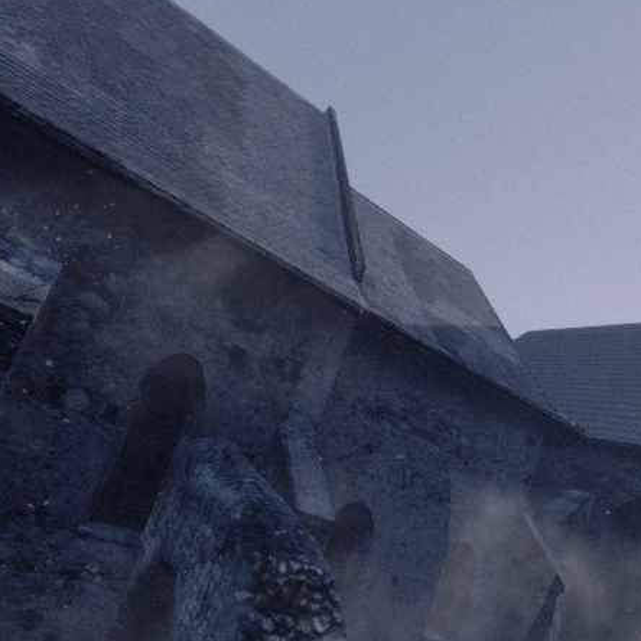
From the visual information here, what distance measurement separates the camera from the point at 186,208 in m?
6.13

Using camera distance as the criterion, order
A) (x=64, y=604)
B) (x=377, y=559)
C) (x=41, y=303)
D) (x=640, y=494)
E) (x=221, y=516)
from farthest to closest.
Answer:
1. (x=640, y=494)
2. (x=377, y=559)
3. (x=64, y=604)
4. (x=41, y=303)
5. (x=221, y=516)

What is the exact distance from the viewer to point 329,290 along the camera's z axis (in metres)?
7.28

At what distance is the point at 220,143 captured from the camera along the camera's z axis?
830cm

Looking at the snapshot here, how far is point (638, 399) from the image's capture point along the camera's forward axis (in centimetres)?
1286

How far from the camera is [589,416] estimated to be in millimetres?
13032

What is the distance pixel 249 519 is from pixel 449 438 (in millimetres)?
6610

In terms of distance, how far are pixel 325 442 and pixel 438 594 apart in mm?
4375

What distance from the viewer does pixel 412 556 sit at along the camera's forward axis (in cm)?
863

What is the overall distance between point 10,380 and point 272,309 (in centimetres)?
370

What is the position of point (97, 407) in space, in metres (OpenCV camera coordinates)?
(-2.92, 1.14, 5.64)

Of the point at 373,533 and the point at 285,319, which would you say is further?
the point at 373,533

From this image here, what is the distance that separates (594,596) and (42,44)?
15088 mm

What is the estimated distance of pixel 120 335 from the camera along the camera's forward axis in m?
5.91

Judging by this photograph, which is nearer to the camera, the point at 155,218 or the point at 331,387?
the point at 155,218

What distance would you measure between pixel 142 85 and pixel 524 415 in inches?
390

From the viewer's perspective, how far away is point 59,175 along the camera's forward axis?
227 inches

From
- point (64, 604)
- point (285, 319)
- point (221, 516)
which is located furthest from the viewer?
point (285, 319)

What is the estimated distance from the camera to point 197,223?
6433mm

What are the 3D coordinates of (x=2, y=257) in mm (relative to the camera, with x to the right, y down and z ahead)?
(-3505, -690, 4809)

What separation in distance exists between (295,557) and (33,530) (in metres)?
3.80

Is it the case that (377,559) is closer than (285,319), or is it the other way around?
(285,319)

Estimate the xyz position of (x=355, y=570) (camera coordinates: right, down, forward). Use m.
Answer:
(0.63, 4.60, 8.11)
